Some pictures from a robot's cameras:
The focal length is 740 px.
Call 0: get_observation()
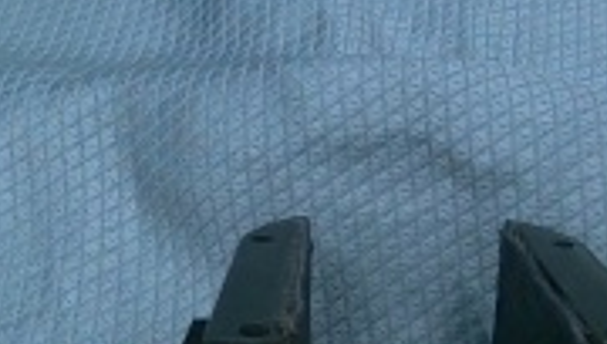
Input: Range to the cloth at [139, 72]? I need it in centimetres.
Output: 13.0 centimeters
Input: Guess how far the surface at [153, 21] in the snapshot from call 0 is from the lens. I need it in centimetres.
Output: 15.4 centimeters
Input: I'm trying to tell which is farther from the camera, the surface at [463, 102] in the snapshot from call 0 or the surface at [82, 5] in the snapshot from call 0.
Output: the surface at [82, 5] in the snapshot from call 0
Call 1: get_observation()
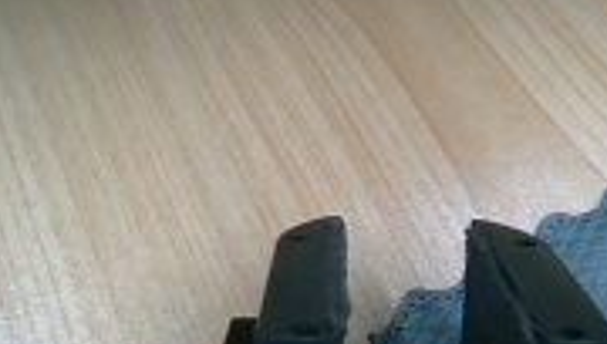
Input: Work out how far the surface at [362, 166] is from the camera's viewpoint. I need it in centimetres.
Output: 12.9 centimeters
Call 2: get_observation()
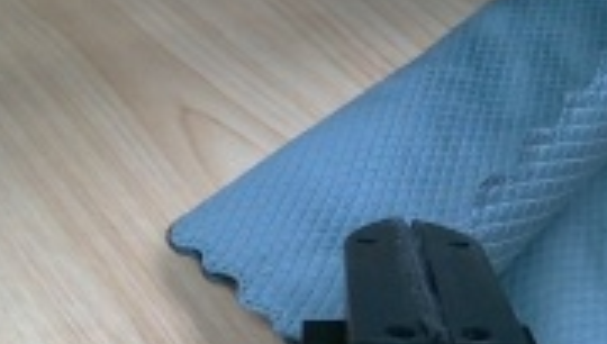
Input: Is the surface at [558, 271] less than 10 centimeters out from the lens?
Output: no
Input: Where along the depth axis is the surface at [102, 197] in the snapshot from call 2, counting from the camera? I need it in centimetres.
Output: 18.8 centimeters
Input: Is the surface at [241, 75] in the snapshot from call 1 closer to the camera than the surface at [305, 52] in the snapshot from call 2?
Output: yes
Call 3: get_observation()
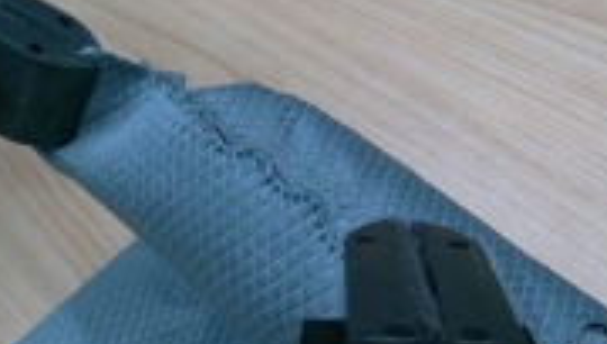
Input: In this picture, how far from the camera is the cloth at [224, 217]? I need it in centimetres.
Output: 13.1 centimeters
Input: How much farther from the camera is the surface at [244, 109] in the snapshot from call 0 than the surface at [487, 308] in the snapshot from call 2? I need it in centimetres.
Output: 5.2 centimeters
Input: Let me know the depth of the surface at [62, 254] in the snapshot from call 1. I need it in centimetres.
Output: 12.1 centimeters
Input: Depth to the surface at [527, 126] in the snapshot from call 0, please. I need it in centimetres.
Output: 11.8 centimeters
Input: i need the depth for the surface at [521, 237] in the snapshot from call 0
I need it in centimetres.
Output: 9.0 centimeters
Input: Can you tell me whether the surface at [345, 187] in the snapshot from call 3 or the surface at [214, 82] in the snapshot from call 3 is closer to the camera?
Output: the surface at [345, 187] in the snapshot from call 3
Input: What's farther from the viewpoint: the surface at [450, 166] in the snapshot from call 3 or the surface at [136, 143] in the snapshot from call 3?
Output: the surface at [450, 166] in the snapshot from call 3
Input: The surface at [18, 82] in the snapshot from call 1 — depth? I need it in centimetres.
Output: 14.2 centimeters
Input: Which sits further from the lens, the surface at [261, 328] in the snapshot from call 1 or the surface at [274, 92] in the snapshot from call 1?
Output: the surface at [274, 92] in the snapshot from call 1
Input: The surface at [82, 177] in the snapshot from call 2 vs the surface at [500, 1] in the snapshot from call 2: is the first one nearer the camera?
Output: yes
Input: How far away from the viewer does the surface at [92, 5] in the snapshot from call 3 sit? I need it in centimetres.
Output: 30.4 centimeters
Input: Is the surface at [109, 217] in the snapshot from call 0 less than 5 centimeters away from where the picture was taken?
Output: no
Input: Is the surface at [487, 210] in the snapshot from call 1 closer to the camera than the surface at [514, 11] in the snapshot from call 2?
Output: yes
